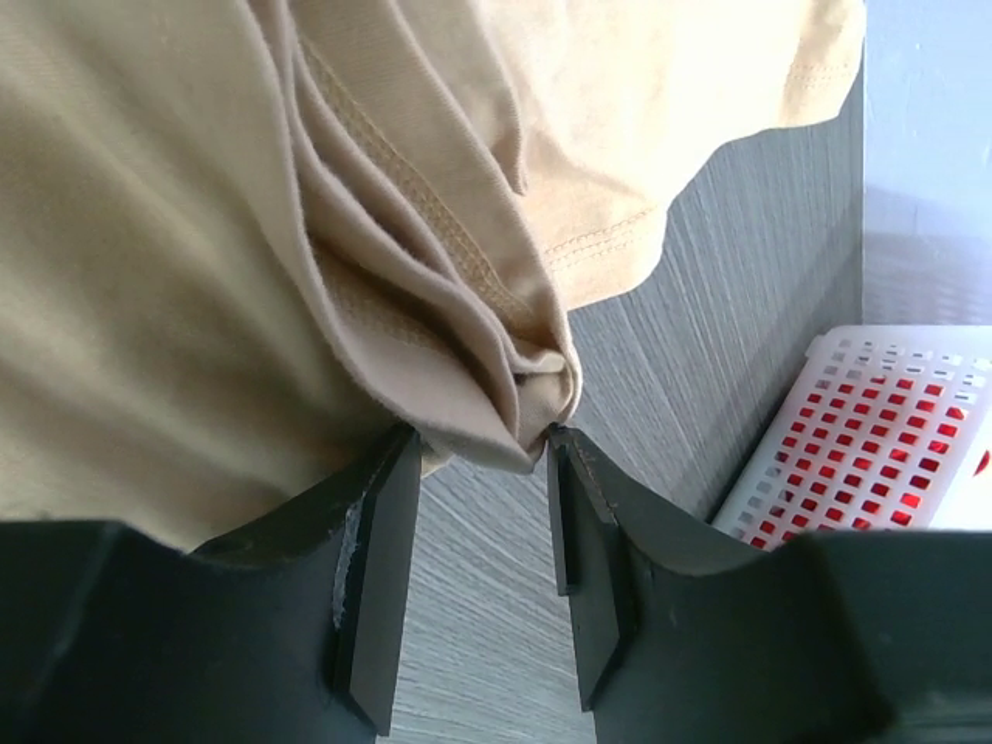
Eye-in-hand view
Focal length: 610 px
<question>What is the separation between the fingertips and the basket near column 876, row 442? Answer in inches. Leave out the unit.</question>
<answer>10.5</answer>
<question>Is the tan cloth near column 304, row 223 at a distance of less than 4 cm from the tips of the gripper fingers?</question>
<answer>no</answer>
